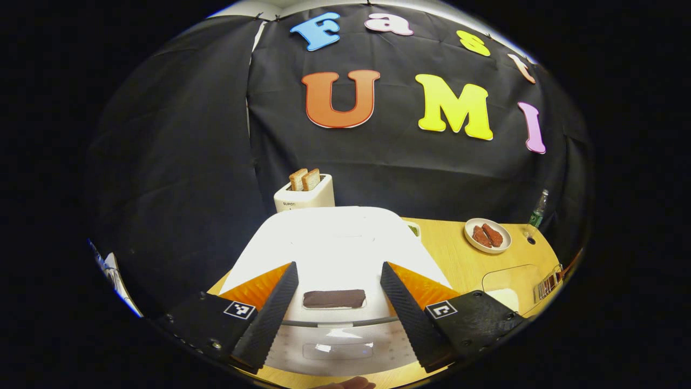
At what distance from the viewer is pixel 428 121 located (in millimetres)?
541

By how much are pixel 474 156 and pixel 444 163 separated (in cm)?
15.1

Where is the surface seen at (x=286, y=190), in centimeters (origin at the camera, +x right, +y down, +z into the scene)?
(-15.9, -2.3, 44.6)

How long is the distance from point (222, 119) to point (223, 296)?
2.430ft

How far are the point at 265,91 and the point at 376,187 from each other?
679mm

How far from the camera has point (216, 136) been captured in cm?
50.0

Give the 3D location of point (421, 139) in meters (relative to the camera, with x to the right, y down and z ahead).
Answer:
(0.287, -0.252, 0.575)

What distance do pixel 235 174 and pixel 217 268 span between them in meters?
0.52

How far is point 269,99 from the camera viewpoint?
22.20 inches

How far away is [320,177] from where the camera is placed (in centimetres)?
56.2

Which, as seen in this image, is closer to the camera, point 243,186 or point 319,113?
point 319,113

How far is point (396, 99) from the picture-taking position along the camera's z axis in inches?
20.79

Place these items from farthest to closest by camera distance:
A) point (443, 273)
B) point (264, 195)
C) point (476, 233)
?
point (264, 195) → point (476, 233) → point (443, 273)

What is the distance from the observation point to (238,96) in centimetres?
50.6

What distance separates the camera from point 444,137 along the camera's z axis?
0.55 metres

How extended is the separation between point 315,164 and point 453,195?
0.60 metres

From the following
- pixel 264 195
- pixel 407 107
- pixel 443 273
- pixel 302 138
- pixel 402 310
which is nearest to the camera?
pixel 402 310

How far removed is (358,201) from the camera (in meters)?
0.72

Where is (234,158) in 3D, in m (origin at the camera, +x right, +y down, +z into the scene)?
(-0.469, -0.189, 0.599)

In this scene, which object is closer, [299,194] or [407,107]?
[299,194]

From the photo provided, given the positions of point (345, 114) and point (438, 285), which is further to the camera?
point (345, 114)

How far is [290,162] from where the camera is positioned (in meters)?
0.68

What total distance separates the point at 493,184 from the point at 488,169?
3.20 inches
